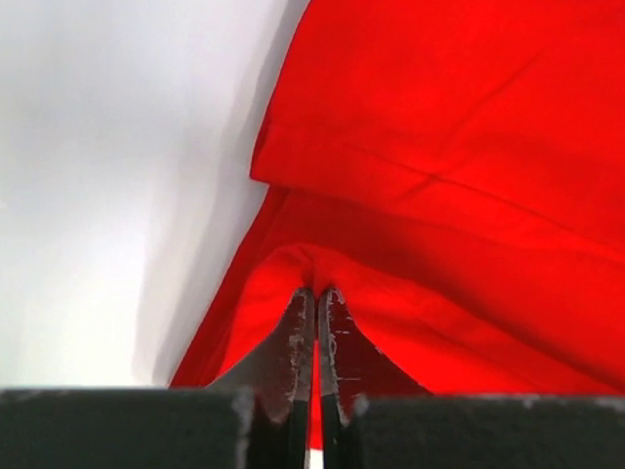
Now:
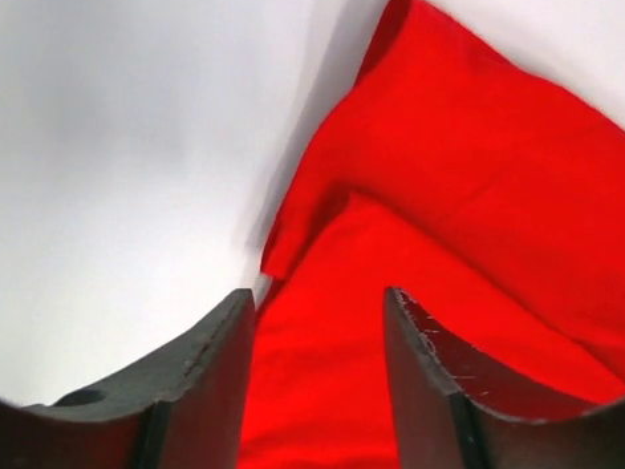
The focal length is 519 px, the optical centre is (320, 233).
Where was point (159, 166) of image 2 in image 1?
[132, 58]
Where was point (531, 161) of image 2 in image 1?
[565, 49]
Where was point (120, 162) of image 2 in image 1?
[88, 54]
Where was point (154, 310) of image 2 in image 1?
[139, 223]
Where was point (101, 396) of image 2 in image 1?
on the gripper
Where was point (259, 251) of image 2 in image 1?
[251, 158]
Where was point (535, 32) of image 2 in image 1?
out of view
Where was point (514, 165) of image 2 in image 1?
[544, 54]
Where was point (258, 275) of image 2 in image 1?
[251, 185]
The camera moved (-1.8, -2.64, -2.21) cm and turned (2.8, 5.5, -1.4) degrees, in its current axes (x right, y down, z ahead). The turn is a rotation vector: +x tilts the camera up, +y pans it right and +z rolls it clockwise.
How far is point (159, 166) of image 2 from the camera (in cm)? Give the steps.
Same point in image 1: (132, 58)
Lens distortion: small
Without the rotation = (132, 58) rotated by (-2.8, -5.5, 1.4) degrees = (81, 74)
Shift in y = 74 - 166 = -92 px
Pixels from centre = 74 - 233 = -159 px
Depth = (focal length * move down - pixels from centre * move ahead) / shift = (519 * (-2.64) - (-159) * (-2.21)) / (-92) = (-1370.16 - 351.39) / (-92) = -1721.55 / (-92) = 18.7 cm
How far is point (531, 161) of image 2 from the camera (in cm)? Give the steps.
Same point in image 1: (565, 49)
Lens distortion: small
Without the rotation = (565, 49) rotated by (-2.8, -5.5, 1.4) degrees = (507, 89)
Shift in y = 89 - 161 = -72 px
Pixels from centre = 89 - 233 = -144 px
Depth = (focal length * move down - pixels from centre * move ahead) / shift = (519 * (-2.64) - (-144) * (-2.21)) / (-72) = (-1370.16 - 318.24) / (-72) = -1688.4 / (-72) = 23.5 cm
